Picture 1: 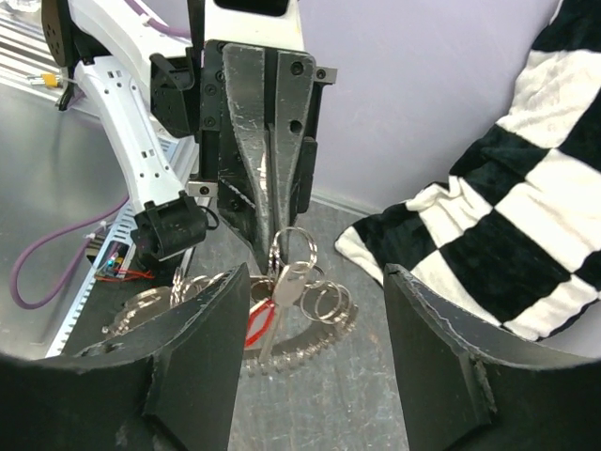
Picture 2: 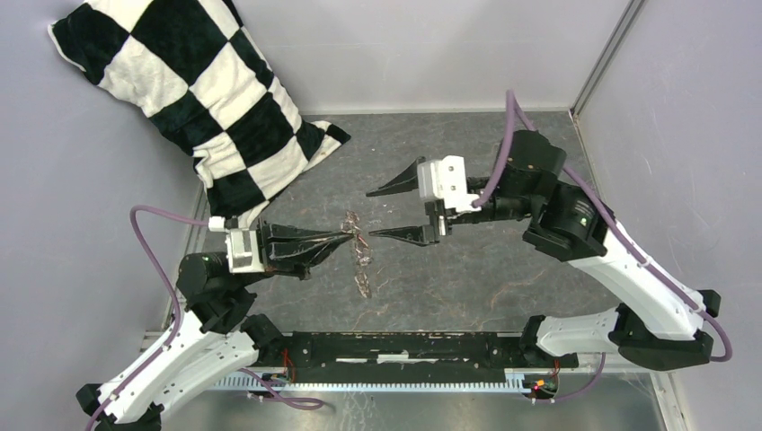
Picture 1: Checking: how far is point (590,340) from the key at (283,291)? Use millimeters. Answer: approx. 793 mm
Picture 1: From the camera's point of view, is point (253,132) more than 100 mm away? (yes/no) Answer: yes
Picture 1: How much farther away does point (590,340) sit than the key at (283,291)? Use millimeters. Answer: approx. 536 mm
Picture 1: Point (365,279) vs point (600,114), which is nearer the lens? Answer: point (600,114)
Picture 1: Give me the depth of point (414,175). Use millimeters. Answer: approx. 863 mm
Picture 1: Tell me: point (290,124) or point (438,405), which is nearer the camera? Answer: point (438,405)
